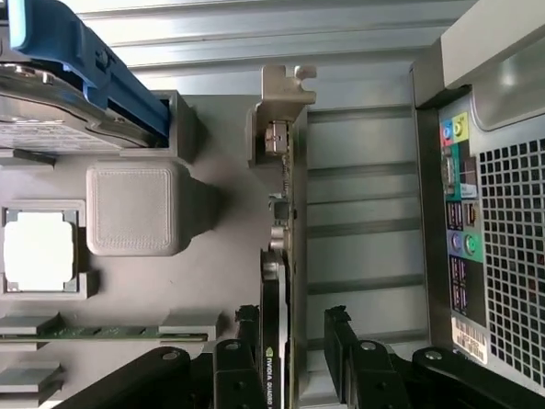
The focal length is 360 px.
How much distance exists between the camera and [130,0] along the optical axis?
250 millimetres

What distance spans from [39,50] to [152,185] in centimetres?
4.3

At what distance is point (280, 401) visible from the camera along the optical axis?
171 mm

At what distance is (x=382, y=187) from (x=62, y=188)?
0.22 m

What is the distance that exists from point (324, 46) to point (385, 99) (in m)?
0.06

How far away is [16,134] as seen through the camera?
165mm

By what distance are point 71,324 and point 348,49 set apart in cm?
26.8

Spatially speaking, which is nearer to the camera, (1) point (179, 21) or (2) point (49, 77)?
(2) point (49, 77)

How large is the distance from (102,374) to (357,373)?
22.0cm

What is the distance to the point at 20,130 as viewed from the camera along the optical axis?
6.11 inches

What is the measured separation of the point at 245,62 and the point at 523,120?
0.559ft

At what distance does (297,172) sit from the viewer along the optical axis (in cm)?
24.1

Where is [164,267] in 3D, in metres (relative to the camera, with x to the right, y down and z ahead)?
(-0.073, 0.043, 0.245)

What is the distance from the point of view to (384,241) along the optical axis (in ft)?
0.83

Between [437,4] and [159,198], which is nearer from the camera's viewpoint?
[159,198]

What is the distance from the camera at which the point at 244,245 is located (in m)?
0.25

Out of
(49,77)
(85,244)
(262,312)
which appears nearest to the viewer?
(49,77)

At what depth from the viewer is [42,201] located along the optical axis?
231 mm

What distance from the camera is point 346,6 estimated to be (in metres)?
0.25

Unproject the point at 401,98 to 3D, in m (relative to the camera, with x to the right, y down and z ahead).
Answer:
(0.090, -0.074, 0.252)

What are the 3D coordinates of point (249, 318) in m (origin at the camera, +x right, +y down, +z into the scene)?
(-0.009, 0.043, 0.135)

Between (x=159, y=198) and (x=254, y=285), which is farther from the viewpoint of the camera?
(x=254, y=285)

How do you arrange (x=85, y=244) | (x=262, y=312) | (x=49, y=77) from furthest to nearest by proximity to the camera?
(x=85, y=244)
(x=262, y=312)
(x=49, y=77)
